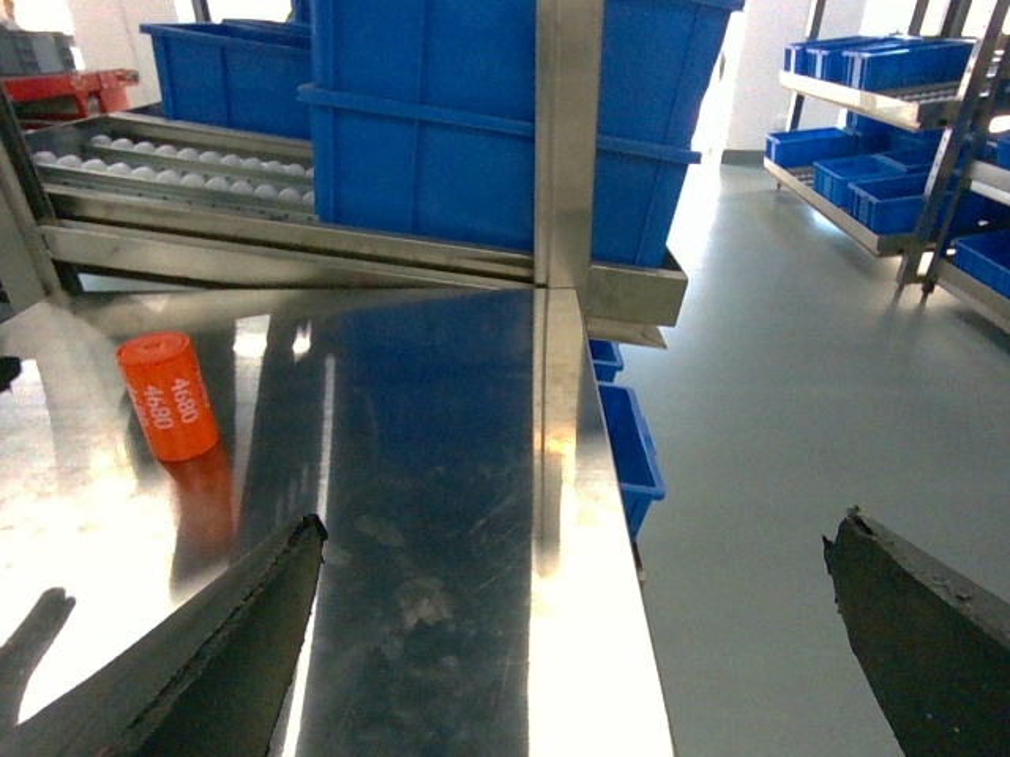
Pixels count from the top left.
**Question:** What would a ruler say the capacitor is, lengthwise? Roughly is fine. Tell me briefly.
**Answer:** 0.09 meters.

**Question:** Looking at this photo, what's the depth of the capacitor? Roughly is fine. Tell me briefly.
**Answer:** The camera is 0.43 meters from the capacitor.

